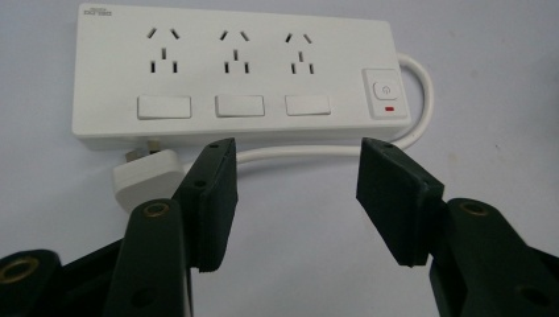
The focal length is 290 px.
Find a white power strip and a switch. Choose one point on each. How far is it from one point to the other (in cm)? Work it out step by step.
White power strip: pixel (194, 75), depth ≈ 17.3 cm
Switch: pixel (303, 105), depth ≈ 18.1 cm
Gap in the image plane ≈ 6.9 cm
Depth gap = 18.1 − 17.3 = 0.8 cm
Straight-line distance = √(gap in the image plane² + depth gap²) = √(6.9² + 0.8²) = 6.9 cm
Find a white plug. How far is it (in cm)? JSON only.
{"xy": [148, 177], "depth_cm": 14.3}
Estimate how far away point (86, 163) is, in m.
0.171
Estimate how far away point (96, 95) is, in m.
0.159
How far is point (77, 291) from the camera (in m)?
0.064
